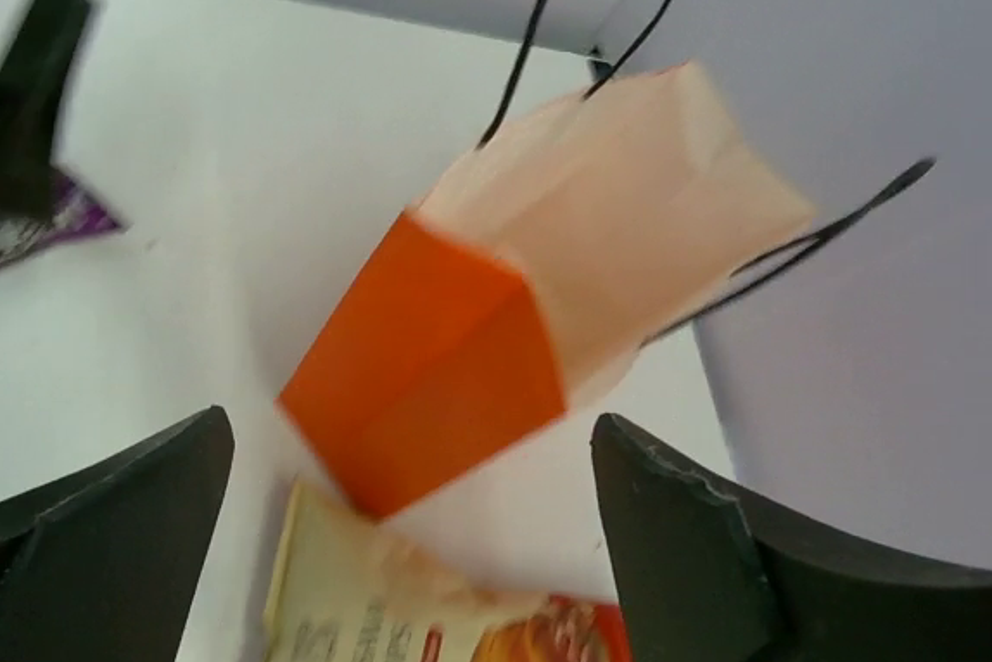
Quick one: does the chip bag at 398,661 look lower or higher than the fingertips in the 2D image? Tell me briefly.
The chip bag at 398,661 is lower in the 2D image.
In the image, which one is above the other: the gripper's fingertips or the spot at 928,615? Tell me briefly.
In the image, the gripper's fingertips are above the spot at 928,615.
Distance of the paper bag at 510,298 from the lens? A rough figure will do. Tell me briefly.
10in from the camera.
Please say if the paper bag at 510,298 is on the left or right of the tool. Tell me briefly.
Right, as far as I can tell.
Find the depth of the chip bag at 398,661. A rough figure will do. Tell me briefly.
14in or so.
